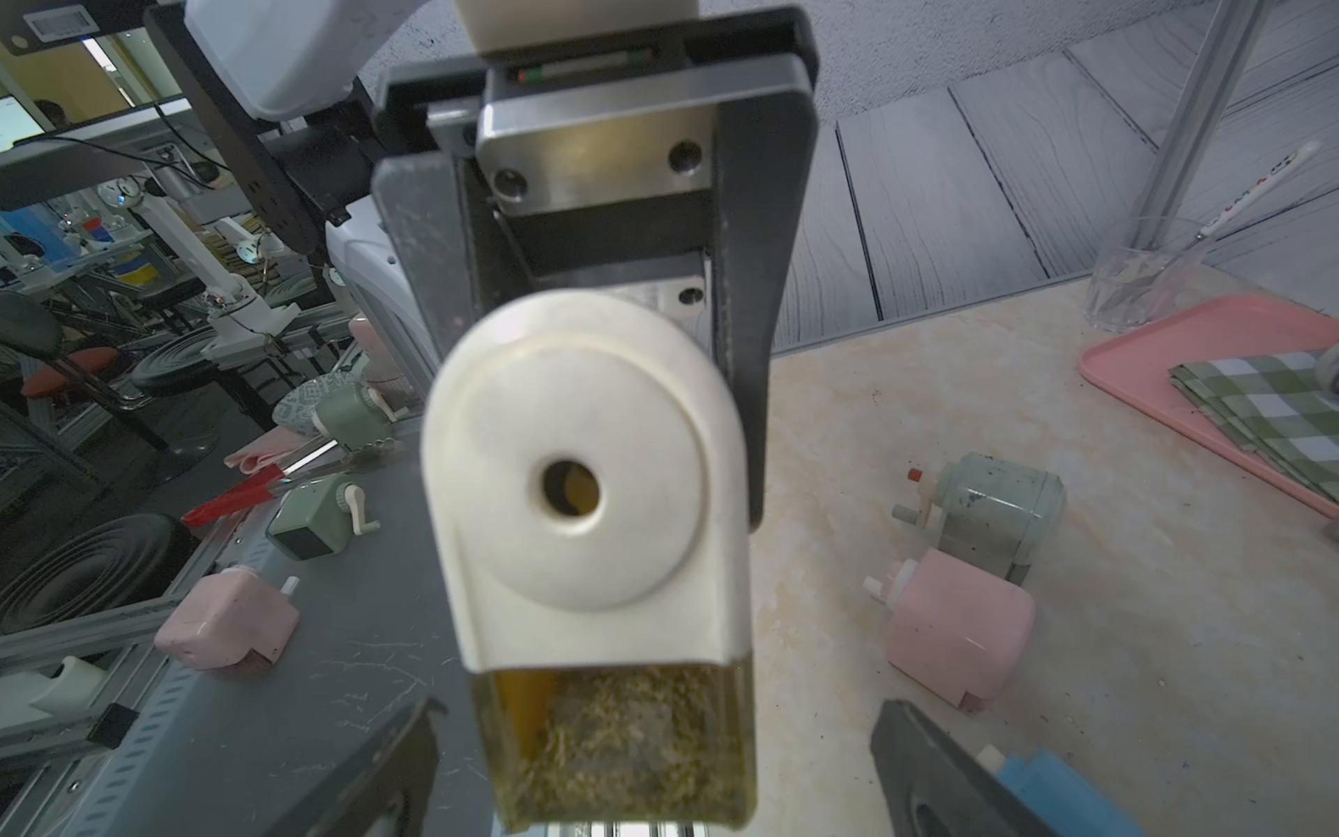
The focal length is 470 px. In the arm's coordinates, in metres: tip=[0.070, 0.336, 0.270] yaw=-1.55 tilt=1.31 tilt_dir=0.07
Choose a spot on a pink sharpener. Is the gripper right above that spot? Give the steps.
Pink sharpener: at (959, 626)
Spot straight below the gripper: (664, 713)
Offset right in the image ≈ 0.135 m
Offset up in the image ≈ 0.101 m
Image right, in the arm's axes = (cos(yaw), sin(yaw)) = (cos(-1.55), sin(-1.55)) = (0.021, -1.000)
Image up, in the arm's axes = (-sin(yaw), cos(yaw)) = (1.000, 0.021)
Move = offset right × image right + offset up × image up = 0.135 × (0.021, -1.000) + 0.101 × (1.000, 0.021) = (0.104, -0.133) m
New position = tip + move = (0.070, 0.336) + (0.104, -0.133) = (0.174, 0.203) m
Length of the move = √(0.104² + (-0.133)²) = 0.169 m
Lined up (within 0.02 m)? 0.169 ≥ 0.02, so no
